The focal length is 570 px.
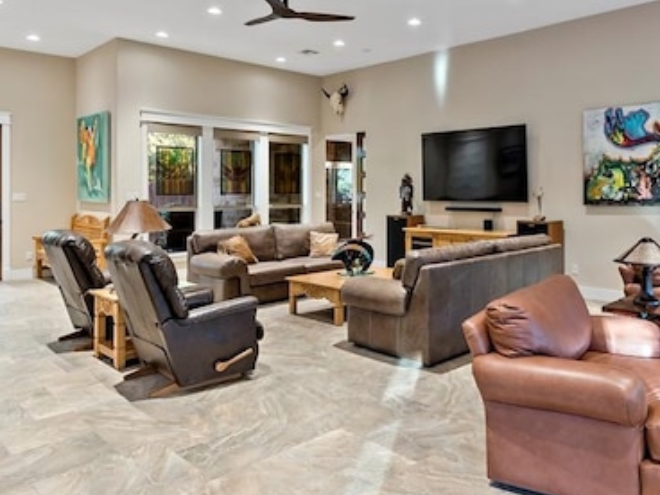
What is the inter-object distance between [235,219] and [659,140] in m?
6.26

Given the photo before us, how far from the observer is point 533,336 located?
2464mm

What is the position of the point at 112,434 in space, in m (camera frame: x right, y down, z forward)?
(-1.18, 1.02, 3.42)

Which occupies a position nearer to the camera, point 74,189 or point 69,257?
point 69,257

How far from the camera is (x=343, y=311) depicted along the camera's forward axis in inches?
224

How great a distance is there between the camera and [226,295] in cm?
617

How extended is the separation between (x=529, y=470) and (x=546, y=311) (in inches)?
27.3

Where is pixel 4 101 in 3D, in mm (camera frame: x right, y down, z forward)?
(-4621, -2133, 8647)

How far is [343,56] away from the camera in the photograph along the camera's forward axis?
848 centimetres

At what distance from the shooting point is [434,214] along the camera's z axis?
330 inches

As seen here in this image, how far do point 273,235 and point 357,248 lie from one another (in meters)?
1.59

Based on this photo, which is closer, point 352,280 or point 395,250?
point 352,280

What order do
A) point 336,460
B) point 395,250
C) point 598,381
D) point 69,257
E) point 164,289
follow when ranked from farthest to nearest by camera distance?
1. point 395,250
2. point 69,257
3. point 164,289
4. point 336,460
5. point 598,381

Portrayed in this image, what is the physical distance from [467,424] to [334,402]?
873 millimetres

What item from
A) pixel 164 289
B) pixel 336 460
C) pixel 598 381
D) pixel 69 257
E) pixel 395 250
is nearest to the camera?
pixel 598 381

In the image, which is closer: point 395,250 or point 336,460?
point 336,460

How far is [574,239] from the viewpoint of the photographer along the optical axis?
6.59 meters

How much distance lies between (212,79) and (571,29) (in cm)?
522

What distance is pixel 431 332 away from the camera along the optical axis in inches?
168

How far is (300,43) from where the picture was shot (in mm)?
7796

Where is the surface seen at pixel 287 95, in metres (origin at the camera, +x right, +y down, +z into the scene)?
(-0.69, -2.59, 9.60)

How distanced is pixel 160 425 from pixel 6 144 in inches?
268

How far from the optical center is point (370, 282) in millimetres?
4668
